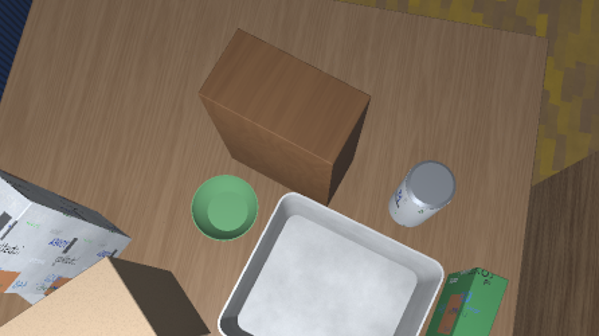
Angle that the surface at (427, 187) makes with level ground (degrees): 0
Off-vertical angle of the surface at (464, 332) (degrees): 89
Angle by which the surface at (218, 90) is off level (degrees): 0
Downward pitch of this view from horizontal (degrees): 75
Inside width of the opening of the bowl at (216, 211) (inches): 3
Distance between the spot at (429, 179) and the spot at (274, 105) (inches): 7
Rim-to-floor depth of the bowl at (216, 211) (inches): 1
